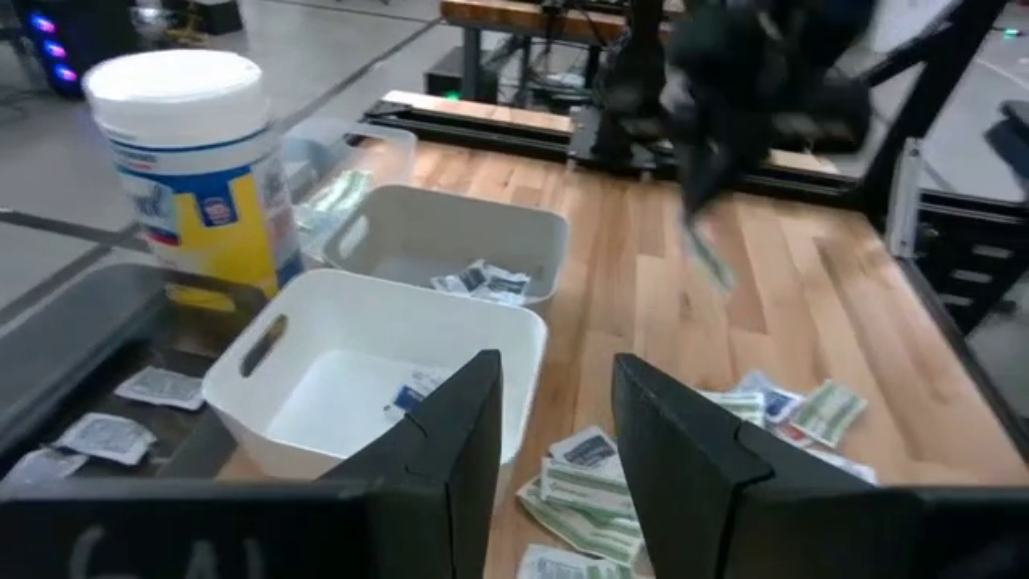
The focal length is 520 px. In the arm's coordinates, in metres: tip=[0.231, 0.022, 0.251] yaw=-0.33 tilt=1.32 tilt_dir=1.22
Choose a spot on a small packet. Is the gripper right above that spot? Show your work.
Small packet: at (108, 436)
Where the gripper would land: below the image
Offset right in the image ≈ -0.270 m
Offset up in the image ≈ 0.155 m
Image right, in the arm's axes = (cos(yaw), sin(yaw)) = (cos(-0.33), sin(-0.33)) = (0.946, -0.324)
Image up, in the arm's axes = (-sin(yaw), cos(yaw)) = (0.324, 0.946)
Move = offset right * image right + offset up * image up = -0.270 * (0.946, -0.324) + 0.155 * (0.324, 0.946) = (-0.205, 0.234) m
New position = tip + move = (0.231, 0.022) + (-0.205, 0.234) = (0.026, 0.256) m
Length of the move = sqrt((-0.205)^2 + 0.234^2) = 0.311 m
Lined up (within 0.02 m)? 0.311 >= 0.02, so no
